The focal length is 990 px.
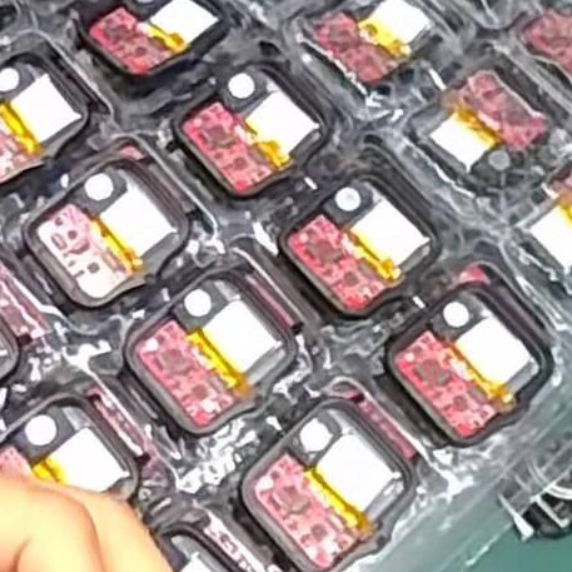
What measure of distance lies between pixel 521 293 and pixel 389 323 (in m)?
0.04

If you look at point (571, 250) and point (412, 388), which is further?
point (571, 250)

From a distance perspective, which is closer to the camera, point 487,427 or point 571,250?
point 487,427

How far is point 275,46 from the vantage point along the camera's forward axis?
32.0cm

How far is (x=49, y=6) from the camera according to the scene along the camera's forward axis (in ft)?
1.05

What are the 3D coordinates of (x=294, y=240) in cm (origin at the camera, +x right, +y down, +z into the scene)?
(0.2, -1.4, 29.7)

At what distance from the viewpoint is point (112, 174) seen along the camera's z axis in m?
0.30

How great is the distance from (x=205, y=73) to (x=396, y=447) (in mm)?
130

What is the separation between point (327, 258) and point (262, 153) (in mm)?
39

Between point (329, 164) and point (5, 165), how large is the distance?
0.10 metres

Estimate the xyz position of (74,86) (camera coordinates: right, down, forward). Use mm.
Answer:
(-68, -64, 313)

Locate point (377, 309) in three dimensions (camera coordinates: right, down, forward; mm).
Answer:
(27, 7, 291)

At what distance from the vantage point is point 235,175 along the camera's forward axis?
30.3cm

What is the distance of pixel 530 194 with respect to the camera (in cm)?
31.9

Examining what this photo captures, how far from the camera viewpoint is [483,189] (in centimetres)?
31.9

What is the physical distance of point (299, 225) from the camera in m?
0.30

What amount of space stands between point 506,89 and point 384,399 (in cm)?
11.7

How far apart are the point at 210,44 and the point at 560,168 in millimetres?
120

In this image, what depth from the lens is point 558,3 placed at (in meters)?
0.35

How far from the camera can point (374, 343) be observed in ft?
0.97
